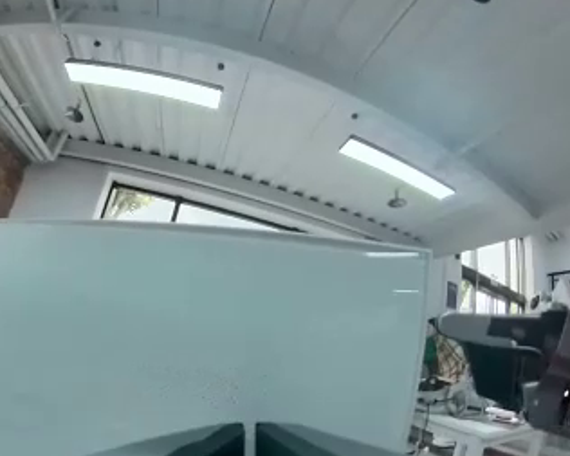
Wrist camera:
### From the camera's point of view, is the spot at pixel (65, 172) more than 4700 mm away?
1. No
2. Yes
1.

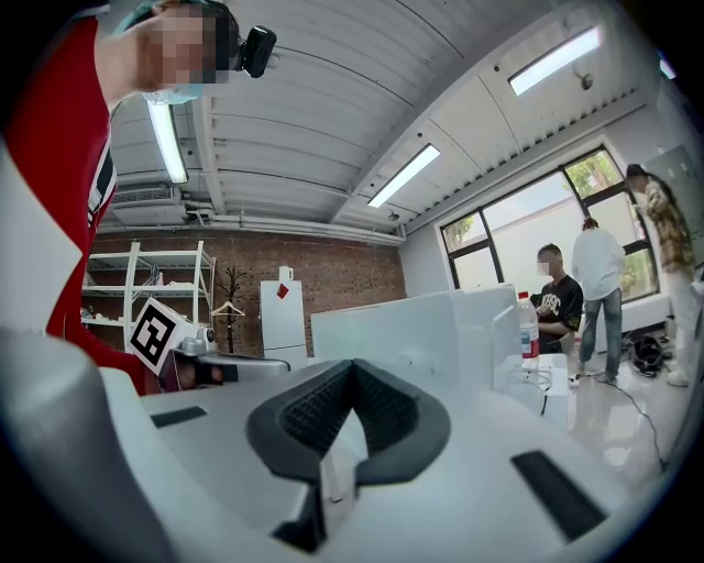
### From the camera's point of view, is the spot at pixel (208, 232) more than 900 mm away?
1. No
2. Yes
2.

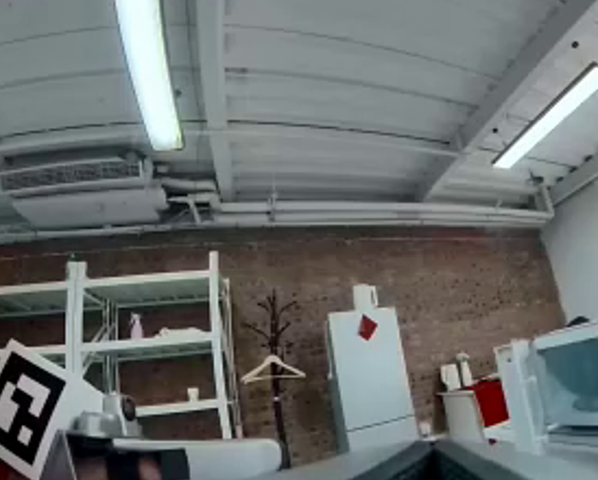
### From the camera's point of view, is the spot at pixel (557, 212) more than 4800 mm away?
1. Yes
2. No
2.

